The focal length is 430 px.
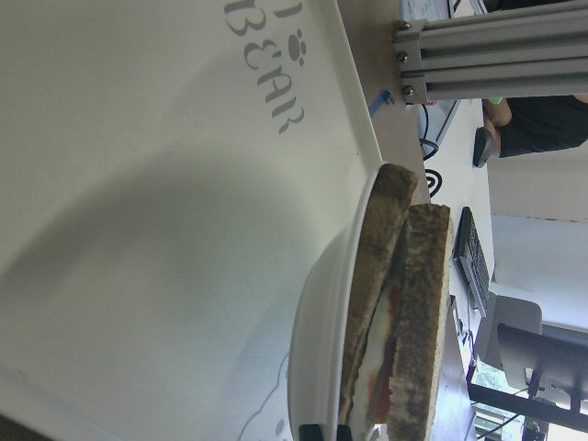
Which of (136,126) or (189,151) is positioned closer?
(136,126)

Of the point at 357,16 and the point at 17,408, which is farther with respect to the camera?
the point at 357,16

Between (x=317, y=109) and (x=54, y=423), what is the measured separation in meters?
0.221

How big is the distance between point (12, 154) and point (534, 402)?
116.8 centimetres

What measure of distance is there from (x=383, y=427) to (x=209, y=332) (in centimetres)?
9.8

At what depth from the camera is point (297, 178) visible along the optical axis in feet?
0.893

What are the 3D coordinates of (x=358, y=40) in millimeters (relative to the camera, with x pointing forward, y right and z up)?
(321, 48, 137)

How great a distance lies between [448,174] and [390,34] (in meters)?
0.608

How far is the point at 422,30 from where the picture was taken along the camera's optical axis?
1.182ft

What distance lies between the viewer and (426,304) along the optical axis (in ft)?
0.525

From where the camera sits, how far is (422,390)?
147 millimetres

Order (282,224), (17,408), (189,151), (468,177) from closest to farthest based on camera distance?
(17,408) → (189,151) → (282,224) → (468,177)

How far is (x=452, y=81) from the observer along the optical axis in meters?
0.370

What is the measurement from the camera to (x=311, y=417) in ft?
0.481

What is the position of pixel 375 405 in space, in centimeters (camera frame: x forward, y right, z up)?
(15.6, 3.0, -6.7)

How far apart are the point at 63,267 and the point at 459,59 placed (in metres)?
0.330

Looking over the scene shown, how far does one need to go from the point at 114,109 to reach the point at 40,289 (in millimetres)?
72

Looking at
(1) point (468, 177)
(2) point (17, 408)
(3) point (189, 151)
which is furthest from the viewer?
(1) point (468, 177)

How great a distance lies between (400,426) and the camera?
144mm

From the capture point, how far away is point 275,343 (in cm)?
27.1

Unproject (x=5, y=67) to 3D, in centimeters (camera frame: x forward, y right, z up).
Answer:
(13.3, -9.0, 4.9)

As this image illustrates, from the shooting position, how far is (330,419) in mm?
142
